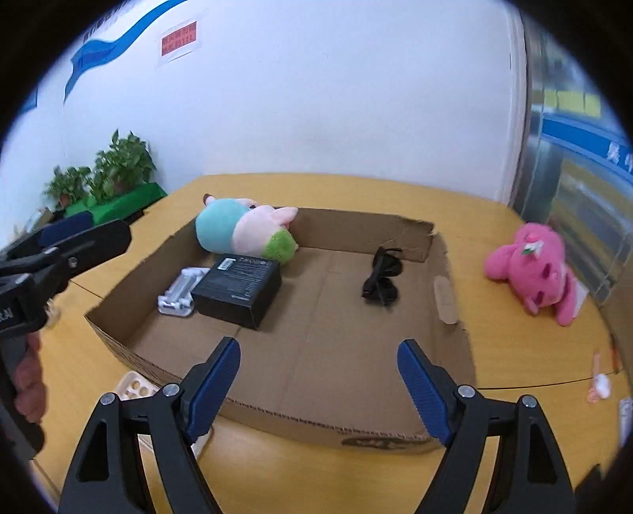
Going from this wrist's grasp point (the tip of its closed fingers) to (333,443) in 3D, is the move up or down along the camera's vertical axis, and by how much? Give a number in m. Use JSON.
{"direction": "down", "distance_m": 0.116}

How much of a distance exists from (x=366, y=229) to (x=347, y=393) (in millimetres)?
289

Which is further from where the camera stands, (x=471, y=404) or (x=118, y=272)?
(x=118, y=272)

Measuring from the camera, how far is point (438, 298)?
0.872 feet

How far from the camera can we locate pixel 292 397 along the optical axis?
0.795 ft

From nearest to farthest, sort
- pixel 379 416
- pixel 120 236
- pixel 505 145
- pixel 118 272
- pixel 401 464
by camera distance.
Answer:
1. pixel 120 236
2. pixel 401 464
3. pixel 379 416
4. pixel 118 272
5. pixel 505 145

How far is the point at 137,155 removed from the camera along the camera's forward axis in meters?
0.868

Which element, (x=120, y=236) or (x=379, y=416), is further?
(x=379, y=416)

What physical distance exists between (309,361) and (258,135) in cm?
92.2

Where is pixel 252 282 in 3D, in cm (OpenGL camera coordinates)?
(-8.9, -1.2, -32.3)

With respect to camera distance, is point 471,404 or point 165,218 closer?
point 471,404

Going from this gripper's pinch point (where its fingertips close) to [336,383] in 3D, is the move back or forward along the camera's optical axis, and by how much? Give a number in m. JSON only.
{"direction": "forward", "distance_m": 0.127}

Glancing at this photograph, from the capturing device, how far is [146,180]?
1.006 metres

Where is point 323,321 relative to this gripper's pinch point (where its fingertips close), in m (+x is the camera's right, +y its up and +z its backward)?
(0.007, -0.029, -0.201)

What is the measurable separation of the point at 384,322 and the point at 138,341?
1.215ft

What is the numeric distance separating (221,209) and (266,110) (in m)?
0.672

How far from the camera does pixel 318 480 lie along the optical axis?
0.561 ft

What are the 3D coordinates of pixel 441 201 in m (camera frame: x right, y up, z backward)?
(0.415, 0.245, -0.721)

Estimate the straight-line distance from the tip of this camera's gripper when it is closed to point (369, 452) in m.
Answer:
0.164

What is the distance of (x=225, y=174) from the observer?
98.7cm

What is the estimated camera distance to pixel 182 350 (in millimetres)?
282

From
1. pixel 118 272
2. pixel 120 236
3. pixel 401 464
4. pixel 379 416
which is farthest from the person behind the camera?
pixel 118 272

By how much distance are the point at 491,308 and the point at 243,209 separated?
1.525ft

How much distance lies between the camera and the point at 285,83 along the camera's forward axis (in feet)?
2.326

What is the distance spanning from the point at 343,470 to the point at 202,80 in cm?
128.1

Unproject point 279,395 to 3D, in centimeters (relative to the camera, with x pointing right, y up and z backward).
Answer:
(-4.3, -13.5, -24.5)

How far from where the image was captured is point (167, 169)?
1029mm
